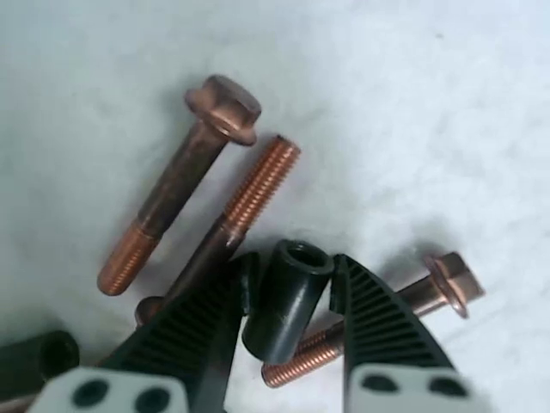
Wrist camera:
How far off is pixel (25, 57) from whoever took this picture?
0.11 metres
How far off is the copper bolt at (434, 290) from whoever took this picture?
0.12 metres
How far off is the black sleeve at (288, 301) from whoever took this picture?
0.12 metres
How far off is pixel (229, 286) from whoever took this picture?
0.11 metres
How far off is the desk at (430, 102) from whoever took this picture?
0.12 metres
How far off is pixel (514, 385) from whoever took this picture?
0.15 metres
